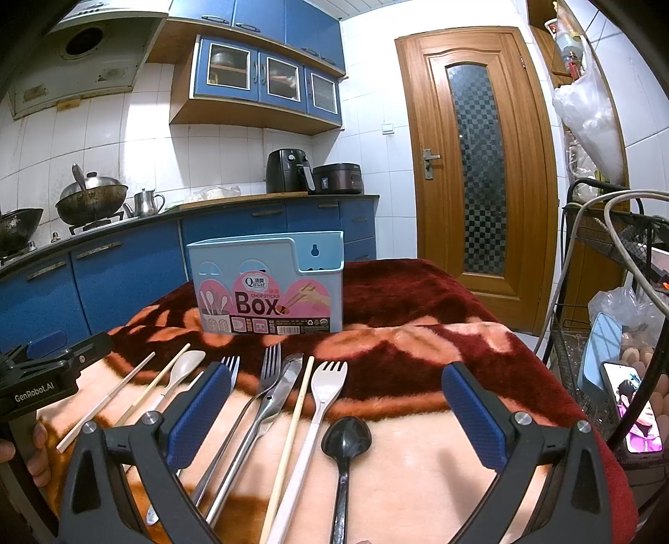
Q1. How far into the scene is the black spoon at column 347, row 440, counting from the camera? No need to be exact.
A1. It's about 13 centimeters away.

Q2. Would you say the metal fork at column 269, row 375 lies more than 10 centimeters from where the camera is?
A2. Yes

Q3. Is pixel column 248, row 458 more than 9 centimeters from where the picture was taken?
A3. Yes

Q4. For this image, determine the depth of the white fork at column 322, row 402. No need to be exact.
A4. The depth is 17 centimeters.

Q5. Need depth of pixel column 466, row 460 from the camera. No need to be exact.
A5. Approximately 11 centimeters.

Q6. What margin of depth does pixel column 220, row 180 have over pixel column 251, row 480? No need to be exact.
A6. It's 112 centimeters farther away.

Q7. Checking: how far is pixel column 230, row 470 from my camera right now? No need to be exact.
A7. 11 centimeters or so.

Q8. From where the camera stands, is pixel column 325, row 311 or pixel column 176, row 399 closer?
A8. Should be pixel column 176, row 399.

